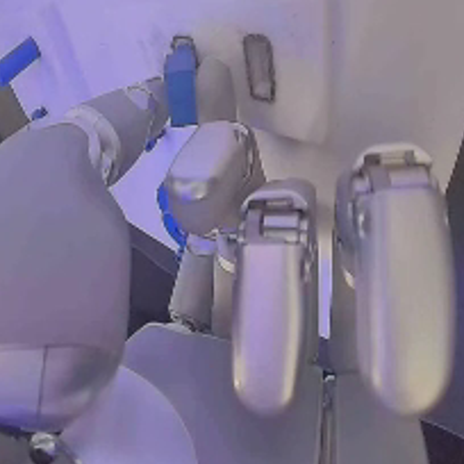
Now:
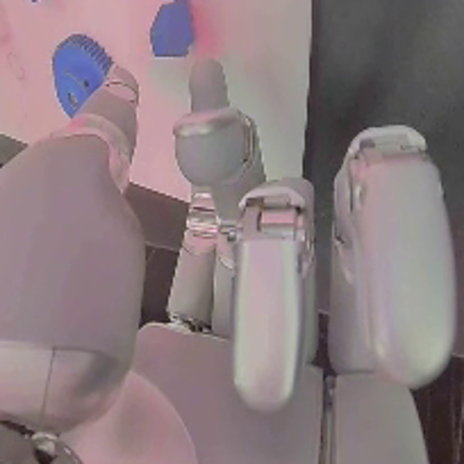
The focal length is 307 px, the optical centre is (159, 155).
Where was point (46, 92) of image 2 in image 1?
[144, 192]
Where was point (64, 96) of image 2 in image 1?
[172, 223]
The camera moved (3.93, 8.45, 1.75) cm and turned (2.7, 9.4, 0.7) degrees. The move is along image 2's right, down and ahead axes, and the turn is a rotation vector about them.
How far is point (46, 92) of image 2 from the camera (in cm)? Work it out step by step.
In image 1: (144, 192)
Lens distortion: too large to triangulate
Depth by eye ≈ 25.5 cm
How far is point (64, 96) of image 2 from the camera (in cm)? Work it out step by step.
In image 1: (172, 223)
Lens distortion: too large to triangulate
Depth by eye ≈ 20.7 cm
